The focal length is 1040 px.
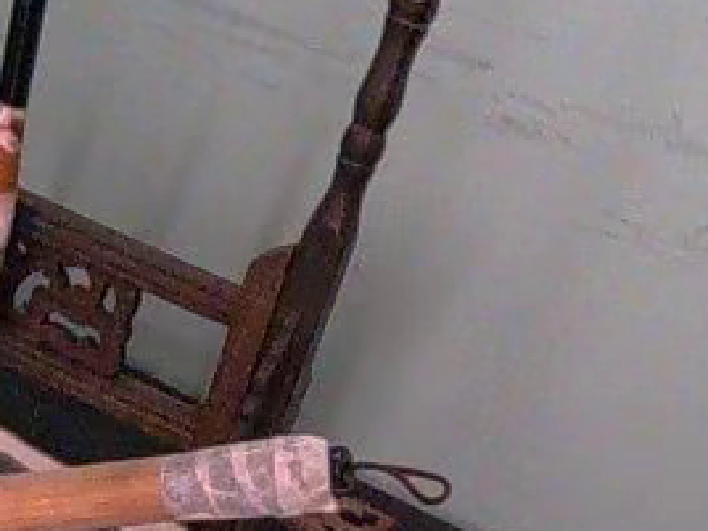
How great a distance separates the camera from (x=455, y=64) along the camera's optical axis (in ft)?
1.302

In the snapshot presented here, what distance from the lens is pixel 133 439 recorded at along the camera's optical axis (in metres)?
0.408

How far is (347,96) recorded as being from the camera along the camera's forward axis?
0.415 m

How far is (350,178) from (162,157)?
6.80 inches

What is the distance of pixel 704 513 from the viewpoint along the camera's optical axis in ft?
1.323

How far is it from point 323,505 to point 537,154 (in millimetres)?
232

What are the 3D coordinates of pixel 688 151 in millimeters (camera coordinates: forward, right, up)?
(374, 121, 41)

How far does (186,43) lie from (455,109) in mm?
114

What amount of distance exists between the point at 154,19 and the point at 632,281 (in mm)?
216

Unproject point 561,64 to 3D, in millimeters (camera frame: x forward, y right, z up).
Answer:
(383, 76, 72)

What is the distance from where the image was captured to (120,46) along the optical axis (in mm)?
445

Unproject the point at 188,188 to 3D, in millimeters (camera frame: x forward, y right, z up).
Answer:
(451, -68, 31)

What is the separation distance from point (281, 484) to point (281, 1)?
10.51 inches

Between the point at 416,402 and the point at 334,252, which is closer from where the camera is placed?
the point at 334,252

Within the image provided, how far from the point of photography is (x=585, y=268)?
0.398m

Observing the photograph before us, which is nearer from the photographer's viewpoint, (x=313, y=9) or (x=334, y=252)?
(x=334, y=252)

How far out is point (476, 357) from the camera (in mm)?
422

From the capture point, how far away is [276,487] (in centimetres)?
19.0

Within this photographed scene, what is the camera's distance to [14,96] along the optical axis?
0.312 metres

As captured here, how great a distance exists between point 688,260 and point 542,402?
82 millimetres
